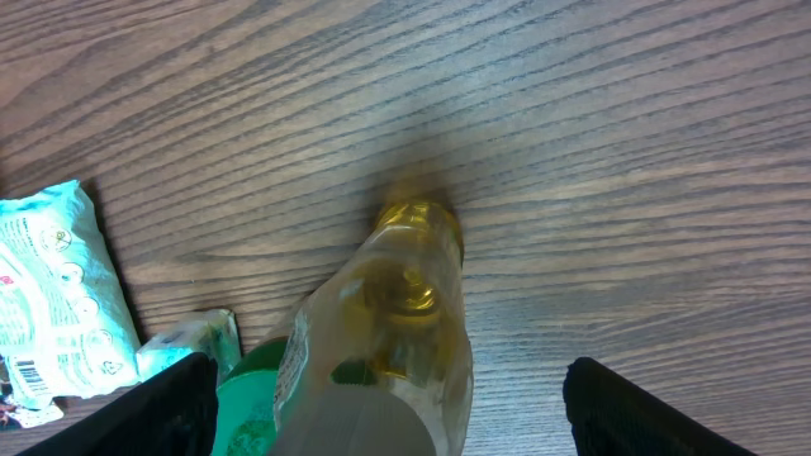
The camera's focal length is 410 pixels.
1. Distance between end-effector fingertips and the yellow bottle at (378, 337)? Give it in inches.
Around 0.7in.
